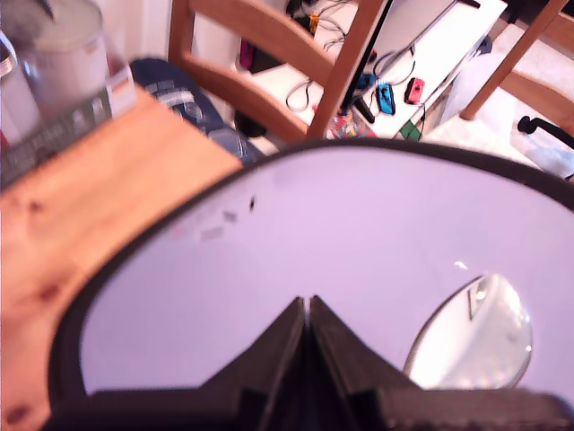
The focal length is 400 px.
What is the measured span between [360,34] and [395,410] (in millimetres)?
593

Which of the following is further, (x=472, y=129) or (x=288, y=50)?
(x=472, y=129)

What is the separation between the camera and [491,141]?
3.514 feet

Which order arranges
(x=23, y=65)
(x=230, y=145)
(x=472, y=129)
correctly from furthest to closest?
1. (x=472, y=129)
2. (x=230, y=145)
3. (x=23, y=65)

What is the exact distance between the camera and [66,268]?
1.286ft

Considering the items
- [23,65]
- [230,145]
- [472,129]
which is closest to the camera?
[23,65]

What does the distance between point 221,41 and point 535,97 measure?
727mm

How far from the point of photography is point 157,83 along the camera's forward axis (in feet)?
2.13

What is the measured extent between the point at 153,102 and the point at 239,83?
0.25m

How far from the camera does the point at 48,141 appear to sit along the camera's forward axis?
43.2cm

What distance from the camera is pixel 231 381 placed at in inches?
3.20

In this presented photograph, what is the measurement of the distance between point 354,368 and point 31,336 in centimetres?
36.7

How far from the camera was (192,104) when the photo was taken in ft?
2.15

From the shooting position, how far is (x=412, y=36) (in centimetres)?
135.8

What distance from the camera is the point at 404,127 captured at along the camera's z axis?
1172 mm

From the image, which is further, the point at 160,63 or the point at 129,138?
the point at 160,63

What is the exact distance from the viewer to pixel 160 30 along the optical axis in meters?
0.75

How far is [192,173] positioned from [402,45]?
1.08 meters

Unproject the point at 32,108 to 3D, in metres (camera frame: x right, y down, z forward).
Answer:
(-0.254, -0.105, 0.402)

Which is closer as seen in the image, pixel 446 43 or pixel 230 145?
pixel 230 145

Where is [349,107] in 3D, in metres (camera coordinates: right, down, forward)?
(0.162, -0.296, 1.120)

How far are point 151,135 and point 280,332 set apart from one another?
17.63 inches

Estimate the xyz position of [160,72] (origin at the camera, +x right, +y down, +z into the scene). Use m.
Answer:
(-0.214, -0.235, 0.674)
